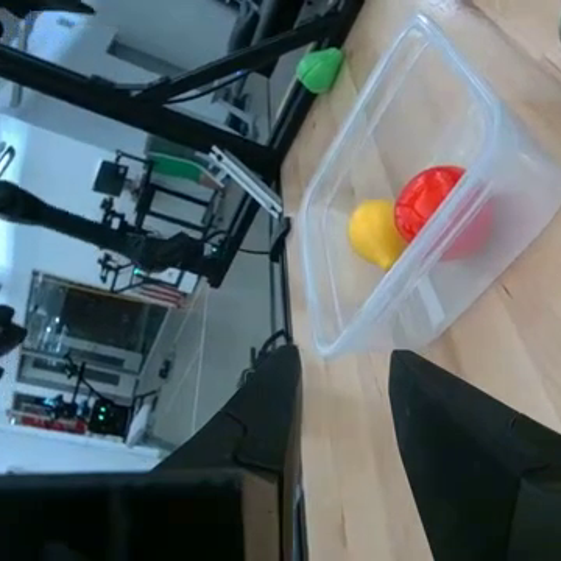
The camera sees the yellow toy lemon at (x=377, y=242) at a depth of 351 mm.
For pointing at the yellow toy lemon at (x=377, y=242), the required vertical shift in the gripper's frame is down.
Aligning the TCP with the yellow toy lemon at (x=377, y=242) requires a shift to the right.
